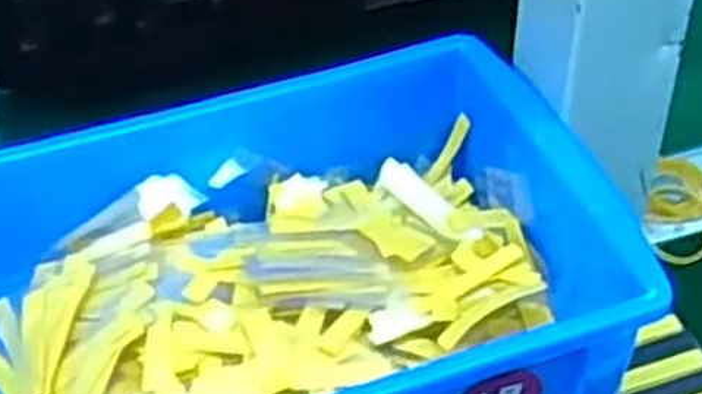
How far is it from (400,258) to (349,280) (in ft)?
0.059

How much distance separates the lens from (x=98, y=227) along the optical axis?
0.393 metres

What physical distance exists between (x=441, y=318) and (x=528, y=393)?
0.040 m

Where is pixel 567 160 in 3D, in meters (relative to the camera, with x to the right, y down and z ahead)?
(0.065, -0.011, 0.347)

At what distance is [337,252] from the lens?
372 millimetres

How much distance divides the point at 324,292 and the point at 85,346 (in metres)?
0.071

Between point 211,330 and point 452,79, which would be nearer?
point 211,330

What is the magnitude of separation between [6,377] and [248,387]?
7.1 centimetres

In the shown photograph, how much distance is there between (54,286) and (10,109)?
16.9 cm

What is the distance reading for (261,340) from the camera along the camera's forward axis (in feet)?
1.134

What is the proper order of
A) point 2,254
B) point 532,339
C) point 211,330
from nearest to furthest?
point 532,339
point 211,330
point 2,254

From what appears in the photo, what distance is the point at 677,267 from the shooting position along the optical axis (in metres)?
0.408

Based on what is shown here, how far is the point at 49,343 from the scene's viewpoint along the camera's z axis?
1.137 feet

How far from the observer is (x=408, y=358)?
1.145 ft

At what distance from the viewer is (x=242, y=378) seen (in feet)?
1.107

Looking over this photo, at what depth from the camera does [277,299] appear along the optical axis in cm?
35.7

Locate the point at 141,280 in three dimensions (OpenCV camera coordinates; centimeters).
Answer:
(-6.4, 2.6, 36.2)

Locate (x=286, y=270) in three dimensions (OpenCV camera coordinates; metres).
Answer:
(-0.020, 0.023, 0.365)

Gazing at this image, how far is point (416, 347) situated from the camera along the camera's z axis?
0.351m

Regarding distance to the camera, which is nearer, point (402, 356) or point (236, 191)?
point (402, 356)

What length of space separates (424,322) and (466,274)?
2.3 cm

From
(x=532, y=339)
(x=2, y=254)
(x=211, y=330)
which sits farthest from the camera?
(x=2, y=254)

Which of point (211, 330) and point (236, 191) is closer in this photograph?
point (211, 330)
